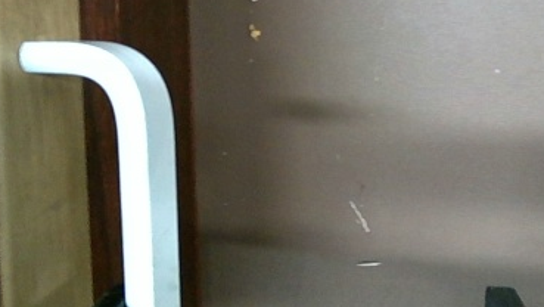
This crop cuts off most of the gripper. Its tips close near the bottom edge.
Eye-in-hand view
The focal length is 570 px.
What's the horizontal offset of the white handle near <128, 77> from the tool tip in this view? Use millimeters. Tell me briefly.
Maybe 41 mm left.

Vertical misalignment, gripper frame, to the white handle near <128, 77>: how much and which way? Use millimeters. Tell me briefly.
Go 66 mm up.

